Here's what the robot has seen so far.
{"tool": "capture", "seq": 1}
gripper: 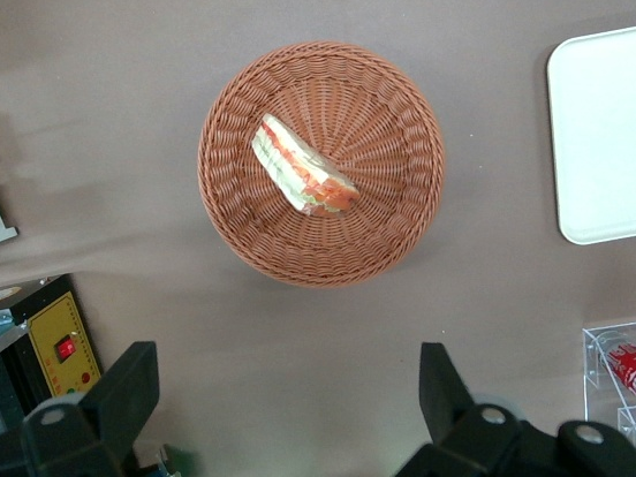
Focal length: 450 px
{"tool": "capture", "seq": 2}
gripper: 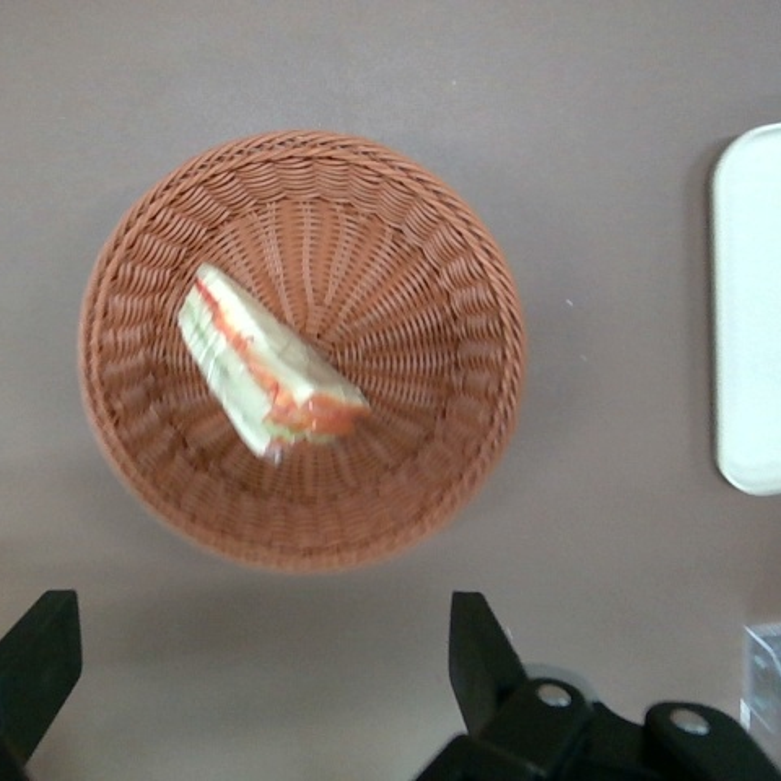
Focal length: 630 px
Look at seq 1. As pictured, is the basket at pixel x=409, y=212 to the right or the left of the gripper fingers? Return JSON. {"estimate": "right"}
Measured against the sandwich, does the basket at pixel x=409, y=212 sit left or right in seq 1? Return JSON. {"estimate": "right"}
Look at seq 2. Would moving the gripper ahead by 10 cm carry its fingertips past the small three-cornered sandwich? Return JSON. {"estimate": false}
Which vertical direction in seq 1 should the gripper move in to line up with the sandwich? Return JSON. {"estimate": "up"}
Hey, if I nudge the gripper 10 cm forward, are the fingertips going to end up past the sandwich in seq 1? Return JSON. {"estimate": false}
